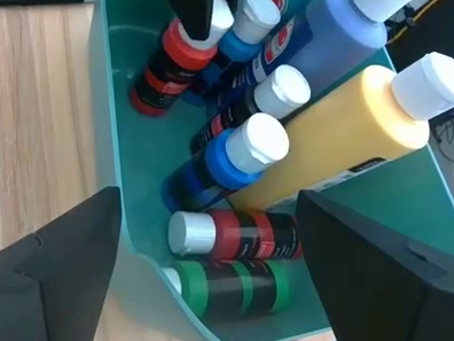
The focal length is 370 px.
If a plan requires the tall yellow bottle @ (364, 128) to be right of the gripper in the camera view, is that requirement met? Answer: yes
If this photo were printed on thin paper, held up to a light and viewed from the back, on which side would the white cap @ (430, 87) be: right or left? Answer: left
If this photo were mirrored side-to-side, on which side of centre would the white cap @ (430, 87) be: right or left? Answer: left
